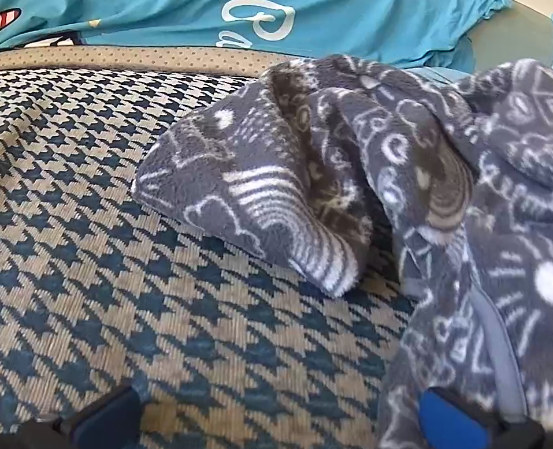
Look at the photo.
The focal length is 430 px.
(1) Depth ordering question: the spot at pixel (253, 184) in front of the spot at pixel (162, 366) relative to the camera?
Solution: Nope
(2) Depth ordering question: the spot at pixel (293, 190) in front of the spot at pixel (252, 14) relative to the camera?
Solution: Yep
(3) Depth ordering question: the spot at pixel (19, 15) in front of the spot at pixel (274, 127) relative to the camera?
Solution: Nope
(4) Estimate the distance between the camera and the spot at pixel (481, 429). Measure in inches.
Solution: About 3.4in
(5) What distance separates the spot at pixel (481, 429) from the spot at pixel (274, 127) (inches)?
Solution: About 6.1in
